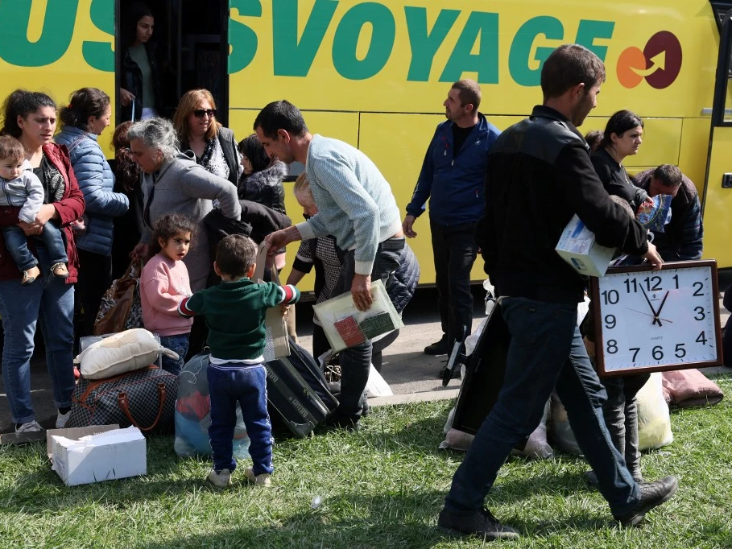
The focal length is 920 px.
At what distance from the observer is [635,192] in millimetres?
5019

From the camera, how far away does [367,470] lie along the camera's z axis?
4426 mm

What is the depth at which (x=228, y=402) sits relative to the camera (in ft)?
13.7

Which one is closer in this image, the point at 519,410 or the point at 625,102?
the point at 519,410

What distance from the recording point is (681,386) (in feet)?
17.8

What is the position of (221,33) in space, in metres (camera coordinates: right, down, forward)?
(-1.01, -1.70, 6.50)

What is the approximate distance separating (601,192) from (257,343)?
1714 millimetres

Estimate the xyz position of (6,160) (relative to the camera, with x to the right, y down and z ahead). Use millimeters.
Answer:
(-1751, -555, 4509)

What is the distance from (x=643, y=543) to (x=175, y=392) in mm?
2430

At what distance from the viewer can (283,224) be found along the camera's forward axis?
573cm

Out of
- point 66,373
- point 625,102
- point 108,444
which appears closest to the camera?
point 108,444

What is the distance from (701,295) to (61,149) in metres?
3.39

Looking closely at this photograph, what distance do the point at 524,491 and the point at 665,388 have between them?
1627 mm

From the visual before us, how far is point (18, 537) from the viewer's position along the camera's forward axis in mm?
3657

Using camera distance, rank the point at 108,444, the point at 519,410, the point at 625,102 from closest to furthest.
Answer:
the point at 519,410 → the point at 108,444 → the point at 625,102

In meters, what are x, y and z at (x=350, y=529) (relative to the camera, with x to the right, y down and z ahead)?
(-0.06, 1.05, 3.82)

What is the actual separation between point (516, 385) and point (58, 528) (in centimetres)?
192

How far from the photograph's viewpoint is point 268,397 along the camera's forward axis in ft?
15.7

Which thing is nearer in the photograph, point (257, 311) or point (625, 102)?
point (257, 311)

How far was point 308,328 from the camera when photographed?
7806mm

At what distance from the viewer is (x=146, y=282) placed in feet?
17.1

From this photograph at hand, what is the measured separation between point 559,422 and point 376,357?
1.47 meters

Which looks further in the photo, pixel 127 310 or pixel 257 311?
pixel 127 310
